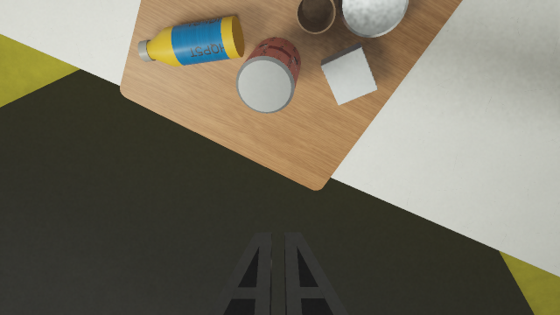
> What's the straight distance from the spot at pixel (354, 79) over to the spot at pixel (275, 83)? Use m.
roughly 0.130 m
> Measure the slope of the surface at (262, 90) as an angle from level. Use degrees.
roughly 0°
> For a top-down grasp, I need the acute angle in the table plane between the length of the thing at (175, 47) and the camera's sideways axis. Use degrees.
roughly 10°
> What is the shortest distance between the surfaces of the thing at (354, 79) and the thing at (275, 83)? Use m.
roughly 0.030 m
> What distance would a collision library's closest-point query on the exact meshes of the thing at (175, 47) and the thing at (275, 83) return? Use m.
roughly 0.010 m
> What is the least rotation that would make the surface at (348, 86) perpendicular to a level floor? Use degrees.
roughly 90°
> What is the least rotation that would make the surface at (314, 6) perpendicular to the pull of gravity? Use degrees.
roughly 0°
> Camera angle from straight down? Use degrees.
roughly 32°
